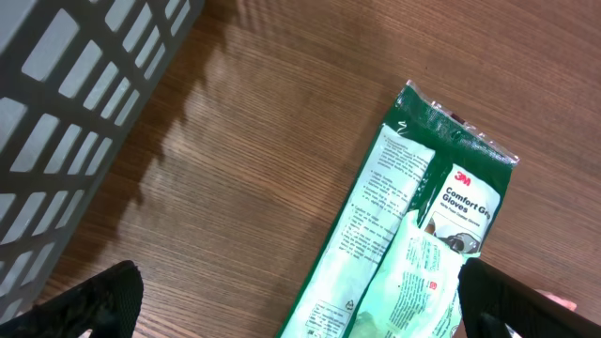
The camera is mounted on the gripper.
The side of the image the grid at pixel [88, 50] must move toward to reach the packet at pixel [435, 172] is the right.
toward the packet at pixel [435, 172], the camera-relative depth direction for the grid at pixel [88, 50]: farther
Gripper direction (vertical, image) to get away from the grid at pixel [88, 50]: down.
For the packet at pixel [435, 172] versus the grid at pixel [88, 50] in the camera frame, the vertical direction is down.
